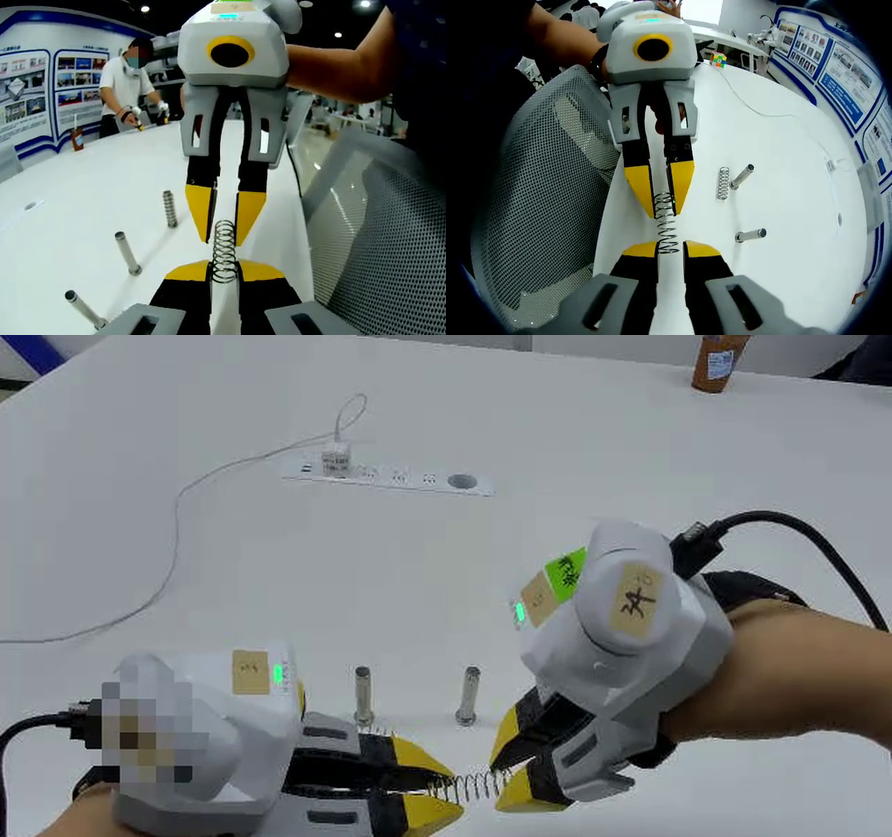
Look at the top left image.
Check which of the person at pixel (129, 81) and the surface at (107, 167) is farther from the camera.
the person at pixel (129, 81)
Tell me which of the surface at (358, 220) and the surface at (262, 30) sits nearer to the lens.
the surface at (262, 30)
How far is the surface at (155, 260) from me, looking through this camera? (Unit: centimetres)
~19.8 cm
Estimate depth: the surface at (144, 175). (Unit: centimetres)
~45.5 cm
